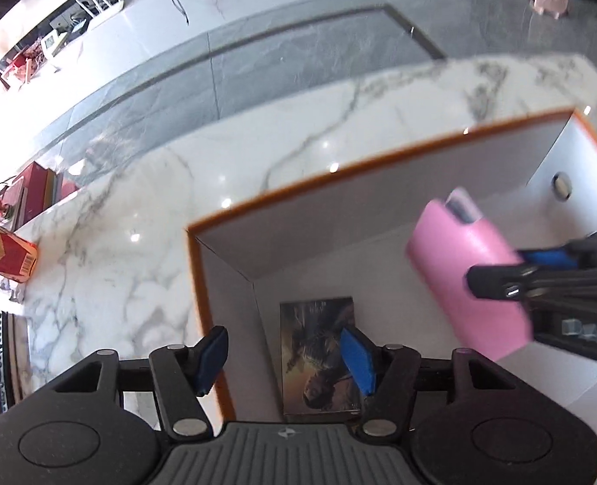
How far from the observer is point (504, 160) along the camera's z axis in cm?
16.8

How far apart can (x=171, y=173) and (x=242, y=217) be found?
0.568 feet

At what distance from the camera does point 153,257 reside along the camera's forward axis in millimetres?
262

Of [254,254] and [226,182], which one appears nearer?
[254,254]

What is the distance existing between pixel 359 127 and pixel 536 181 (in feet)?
0.51

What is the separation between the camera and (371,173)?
150 mm

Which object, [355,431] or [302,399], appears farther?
[302,399]

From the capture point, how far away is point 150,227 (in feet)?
0.90

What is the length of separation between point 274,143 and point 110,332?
22.4cm

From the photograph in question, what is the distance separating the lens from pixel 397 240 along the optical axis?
222 millimetres

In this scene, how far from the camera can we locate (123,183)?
299 millimetres

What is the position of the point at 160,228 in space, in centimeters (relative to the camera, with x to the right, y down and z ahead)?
(-12.3, -1.4, 27.0)

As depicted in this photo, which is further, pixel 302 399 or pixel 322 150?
pixel 322 150

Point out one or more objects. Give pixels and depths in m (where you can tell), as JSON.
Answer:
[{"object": "white marble counter", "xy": [133, 236], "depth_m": 0.274}, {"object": "dark illustrated card box", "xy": [320, 356], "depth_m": 0.188}, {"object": "pink case", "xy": [458, 270]}]

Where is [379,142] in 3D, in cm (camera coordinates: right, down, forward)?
(6.8, -8.5, 25.7)

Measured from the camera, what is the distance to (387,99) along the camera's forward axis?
27.2cm

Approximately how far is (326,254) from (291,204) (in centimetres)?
8.1

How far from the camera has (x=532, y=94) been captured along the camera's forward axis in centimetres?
24.8
